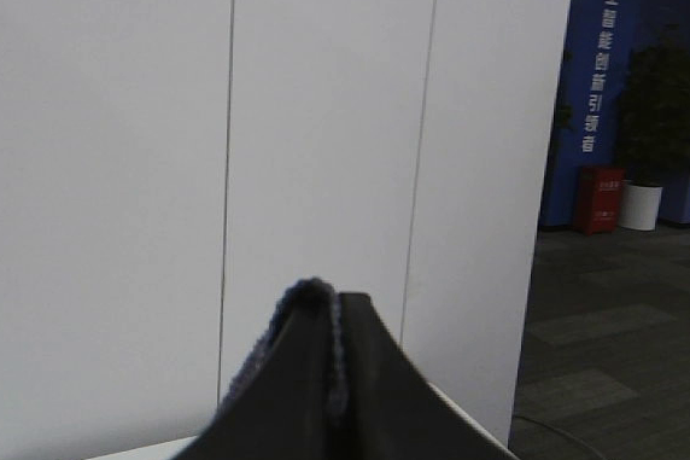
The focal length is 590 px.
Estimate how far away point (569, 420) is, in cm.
236.3
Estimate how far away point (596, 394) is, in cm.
256.1
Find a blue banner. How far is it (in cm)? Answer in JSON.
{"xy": [621, 51], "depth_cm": 490.2}
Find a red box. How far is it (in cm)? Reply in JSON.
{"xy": [600, 201], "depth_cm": 483.2}
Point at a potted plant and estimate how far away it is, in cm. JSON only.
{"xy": [664, 111], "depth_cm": 492.9}
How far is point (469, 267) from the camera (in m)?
1.34
